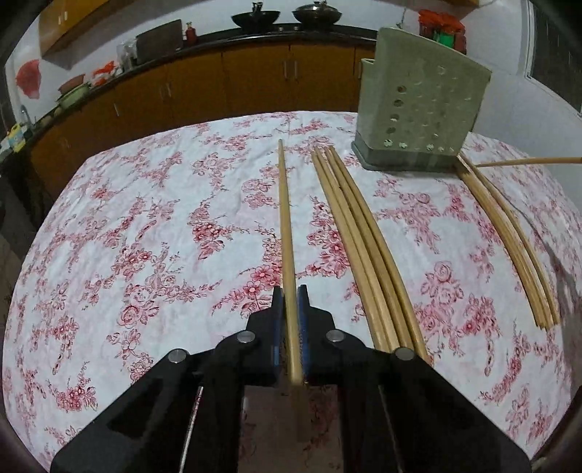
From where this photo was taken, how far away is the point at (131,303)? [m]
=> 0.12 meters.
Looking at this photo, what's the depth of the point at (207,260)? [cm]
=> 15 centimeters.
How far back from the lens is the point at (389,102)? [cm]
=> 15 centimeters.
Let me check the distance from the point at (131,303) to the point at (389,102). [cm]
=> 26 centimeters.
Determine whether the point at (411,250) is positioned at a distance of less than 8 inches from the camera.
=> Yes.
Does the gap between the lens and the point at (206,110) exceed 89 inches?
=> No.
